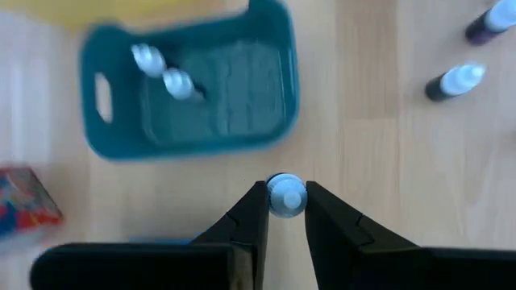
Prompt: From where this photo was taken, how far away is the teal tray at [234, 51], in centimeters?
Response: About 22.7 centimeters.

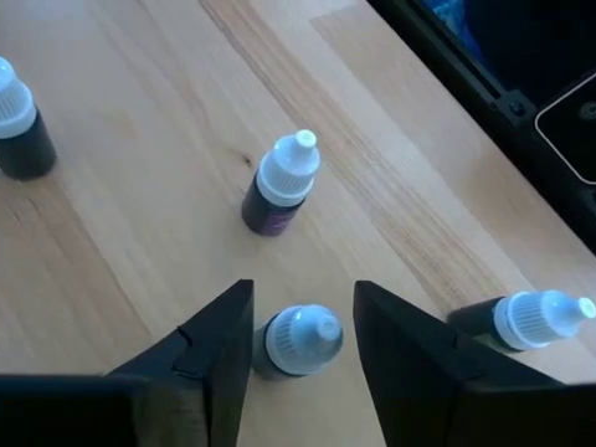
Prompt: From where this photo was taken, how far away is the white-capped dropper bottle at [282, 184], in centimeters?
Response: About 12.0 centimeters.

